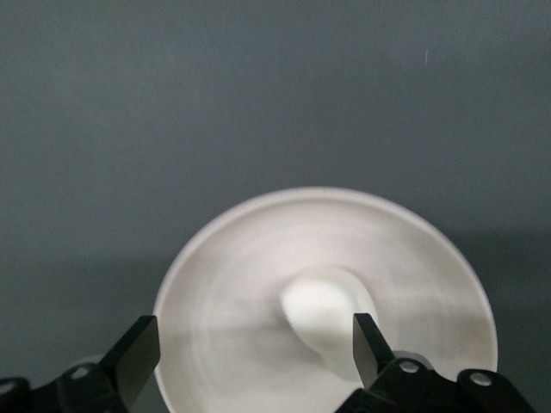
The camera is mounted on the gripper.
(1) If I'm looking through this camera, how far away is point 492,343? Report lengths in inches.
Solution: Somewhere near 7.4 inches.
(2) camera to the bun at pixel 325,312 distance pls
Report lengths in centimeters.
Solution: Roughly 21.3 centimeters.
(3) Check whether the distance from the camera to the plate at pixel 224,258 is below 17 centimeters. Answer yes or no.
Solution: No
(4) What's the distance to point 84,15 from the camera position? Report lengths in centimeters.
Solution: 20.1 centimeters, roughly.
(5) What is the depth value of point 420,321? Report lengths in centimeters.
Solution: The depth is 20.6 centimeters.
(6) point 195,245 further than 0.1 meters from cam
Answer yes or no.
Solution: Yes
